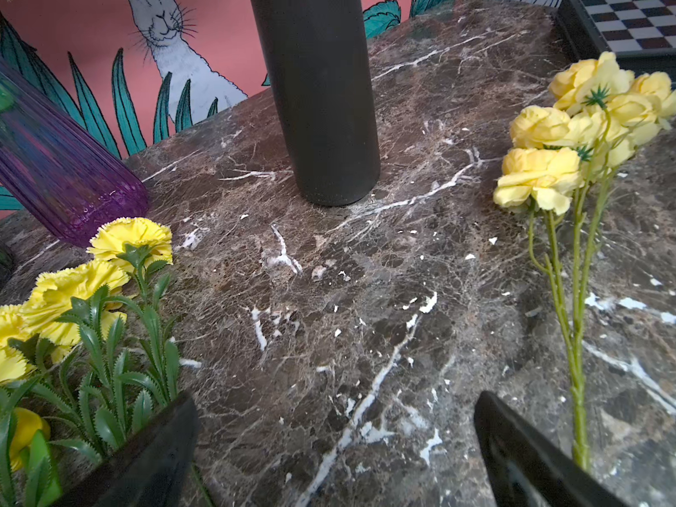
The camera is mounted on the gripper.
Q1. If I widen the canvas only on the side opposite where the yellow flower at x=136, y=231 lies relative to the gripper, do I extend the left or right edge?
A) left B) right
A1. B)

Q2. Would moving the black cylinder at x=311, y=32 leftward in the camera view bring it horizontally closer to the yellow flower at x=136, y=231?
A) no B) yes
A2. B)

